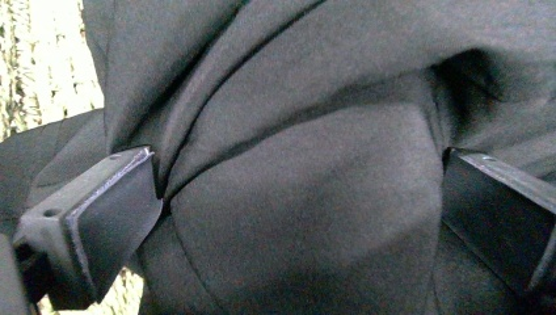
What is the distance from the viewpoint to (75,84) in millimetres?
136

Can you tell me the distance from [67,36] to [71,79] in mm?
22

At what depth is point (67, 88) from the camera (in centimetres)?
13.5

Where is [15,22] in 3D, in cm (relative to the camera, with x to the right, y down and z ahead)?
(-12.6, -6.5, 13.6)

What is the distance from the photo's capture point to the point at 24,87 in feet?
0.44

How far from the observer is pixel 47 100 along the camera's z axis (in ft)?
0.44

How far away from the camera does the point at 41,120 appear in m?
0.13

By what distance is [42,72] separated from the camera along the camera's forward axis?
0.444 feet

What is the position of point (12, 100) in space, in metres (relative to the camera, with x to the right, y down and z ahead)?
(-0.123, -0.027, 0.131)

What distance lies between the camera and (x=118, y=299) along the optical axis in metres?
0.12

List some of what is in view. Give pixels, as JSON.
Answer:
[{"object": "black cloth", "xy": [295, 99]}]

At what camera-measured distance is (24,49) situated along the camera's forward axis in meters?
0.14
